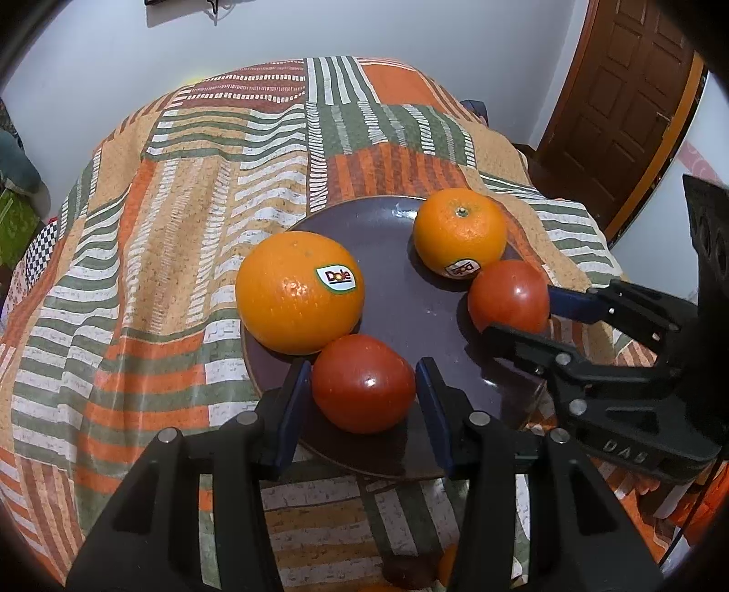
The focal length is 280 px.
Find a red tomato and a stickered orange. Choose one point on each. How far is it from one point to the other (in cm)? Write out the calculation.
Red tomato: at (363, 385), depth ~ 10.6 cm
Stickered orange: at (300, 286), depth ~ 11.8 cm
Gap across the image ~ 4.8 cm
Depth gap = 11.8 - 10.6 = 1.2 cm
Total distance = sqrt(gap across the image**2 + depth gap**2) = sqrt(4.8**2 + 1.2**2) = 4.9 cm
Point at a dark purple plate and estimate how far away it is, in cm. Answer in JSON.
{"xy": [416, 311], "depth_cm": 17.3}
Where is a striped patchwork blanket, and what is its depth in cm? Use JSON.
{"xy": [241, 161], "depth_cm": 25.3}
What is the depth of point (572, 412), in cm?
7.3
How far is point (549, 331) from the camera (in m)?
0.15
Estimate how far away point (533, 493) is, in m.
0.05
